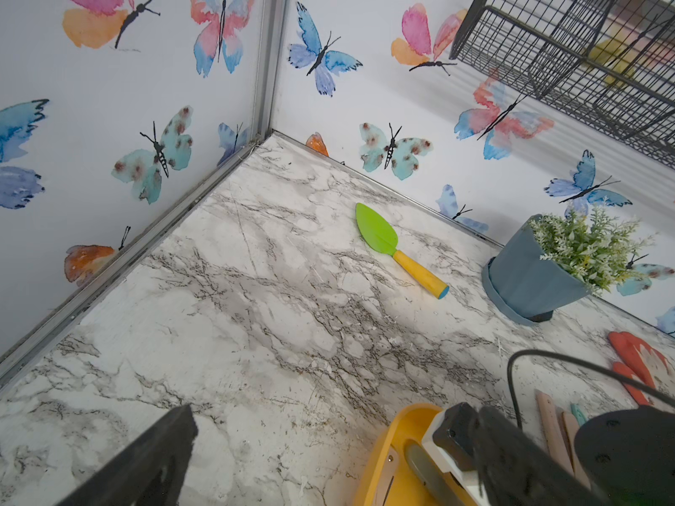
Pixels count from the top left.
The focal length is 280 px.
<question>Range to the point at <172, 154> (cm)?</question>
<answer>42.1 centimetres.</answer>
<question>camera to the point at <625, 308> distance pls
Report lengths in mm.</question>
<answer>Close to 644 millimetres.</answer>
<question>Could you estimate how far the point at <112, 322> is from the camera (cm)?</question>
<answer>I'd say 29.6 centimetres.</answer>
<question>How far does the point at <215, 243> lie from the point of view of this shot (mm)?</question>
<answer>It's roughly 393 millimetres from the lens.</answer>
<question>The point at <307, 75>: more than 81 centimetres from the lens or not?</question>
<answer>No</answer>
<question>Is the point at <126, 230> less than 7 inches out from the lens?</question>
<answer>No</answer>
